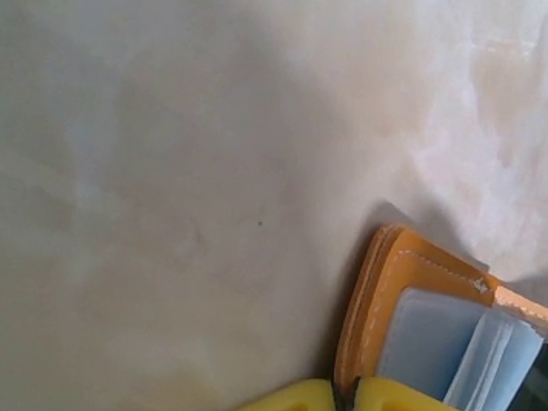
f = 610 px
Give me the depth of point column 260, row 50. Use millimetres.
Approx. 68 millimetres.
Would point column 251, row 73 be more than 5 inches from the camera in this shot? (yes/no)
No.
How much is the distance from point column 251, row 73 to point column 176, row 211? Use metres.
Approx. 0.017 metres.
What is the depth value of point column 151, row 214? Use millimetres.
Approx. 64 millimetres.
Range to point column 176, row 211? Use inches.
Approx. 2.6 inches.
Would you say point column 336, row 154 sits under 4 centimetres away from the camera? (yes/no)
No.
